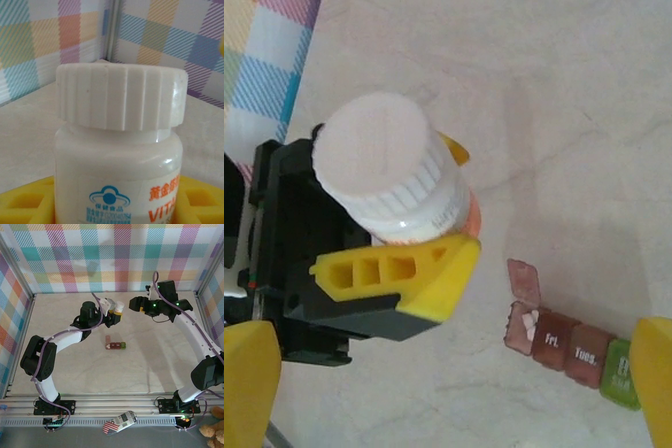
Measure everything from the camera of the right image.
With the gripper opened to 60 mm, will the white bottle near (389,165) fit between the fingers?
1. Yes
2. No
1
Along whichever side is longest, how long is the white bottle near (389,165)?
1. 14 mm
2. 28 mm
3. 57 mm
4. 7 mm
3
At what distance from the camera does the white bottle near (389,165) appear?
1. 139 mm
2. 71 mm
1
